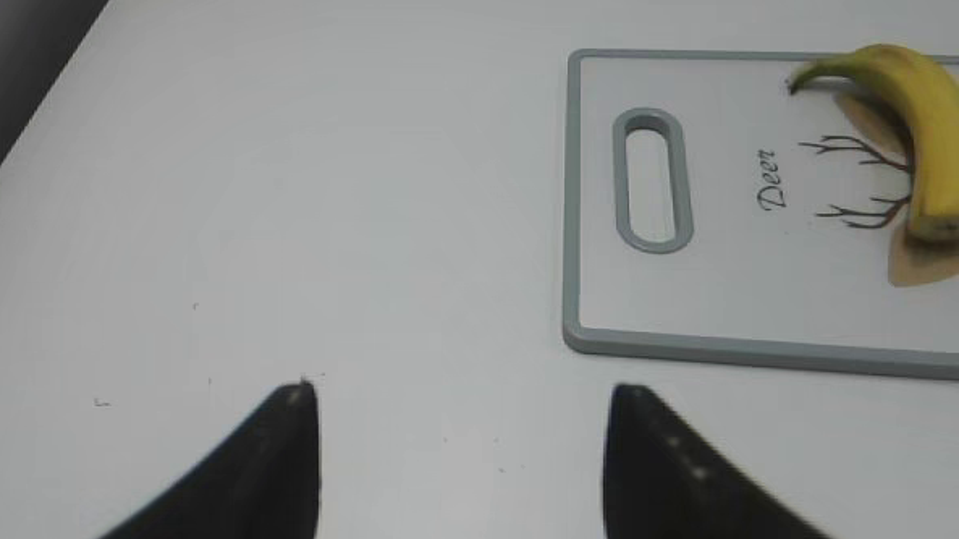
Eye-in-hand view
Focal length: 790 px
Q: If arms enter from the left and right edges of the photo and the nearer arm always does the grasp, should the right arm take the banana?
A: Yes
Q: Is a small leftward camera yaw a good way to centre the board @ (777, 190)?
A: No
Q: If the robot grabbed at the view's centre and missed the banana, which way should the next attempt move, right or left?
A: Right
